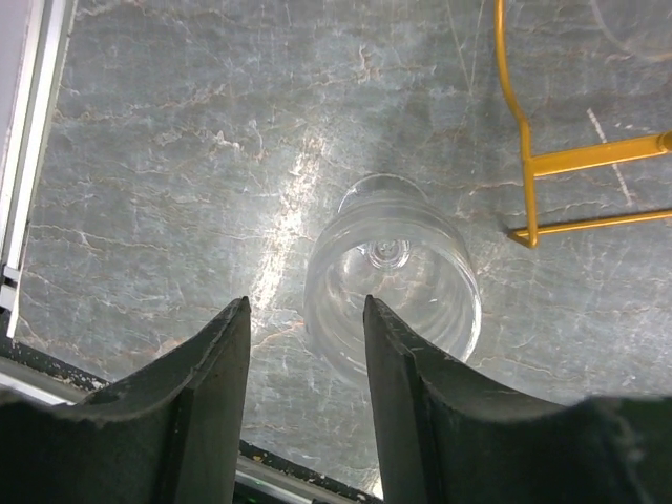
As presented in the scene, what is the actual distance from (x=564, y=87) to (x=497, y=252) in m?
0.113

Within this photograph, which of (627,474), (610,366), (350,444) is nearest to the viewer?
(627,474)

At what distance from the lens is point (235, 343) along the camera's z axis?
0.113 metres

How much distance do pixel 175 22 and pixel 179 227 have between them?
14.2cm

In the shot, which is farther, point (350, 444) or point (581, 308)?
point (350, 444)

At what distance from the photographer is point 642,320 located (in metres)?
0.325

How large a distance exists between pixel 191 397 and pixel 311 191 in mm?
257

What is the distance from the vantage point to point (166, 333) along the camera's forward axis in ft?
1.177

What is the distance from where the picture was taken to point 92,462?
0.151 feet

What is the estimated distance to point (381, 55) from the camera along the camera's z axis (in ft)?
0.977

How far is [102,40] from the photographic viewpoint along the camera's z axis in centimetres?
30.9

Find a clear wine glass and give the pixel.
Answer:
(392, 275)

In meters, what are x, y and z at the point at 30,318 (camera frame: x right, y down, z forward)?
(-0.256, 0.056, 0.367)

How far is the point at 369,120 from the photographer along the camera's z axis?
1.010 feet

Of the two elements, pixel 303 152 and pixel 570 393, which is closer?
pixel 303 152

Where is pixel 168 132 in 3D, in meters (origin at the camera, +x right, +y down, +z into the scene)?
(-0.121, -0.086, 0.321)

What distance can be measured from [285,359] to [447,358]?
0.274 m

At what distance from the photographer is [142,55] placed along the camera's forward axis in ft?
1.015
